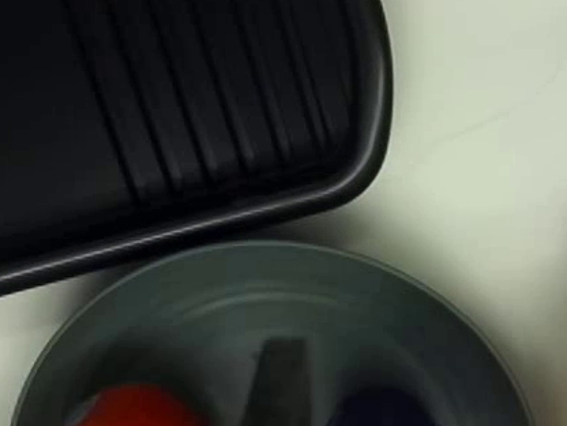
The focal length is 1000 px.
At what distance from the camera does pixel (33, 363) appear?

Roughly 0.463 m from the viewpoint.

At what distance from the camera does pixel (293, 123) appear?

Roughly 0.453 m from the viewpoint.

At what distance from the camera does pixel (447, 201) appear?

Roughly 0.458 m from the viewpoint.

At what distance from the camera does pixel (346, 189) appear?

Roughly 0.434 m from the viewpoint.

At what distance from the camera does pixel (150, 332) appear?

Roughly 0.481 m from the viewpoint.

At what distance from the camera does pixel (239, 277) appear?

Roughly 0.463 m from the viewpoint.

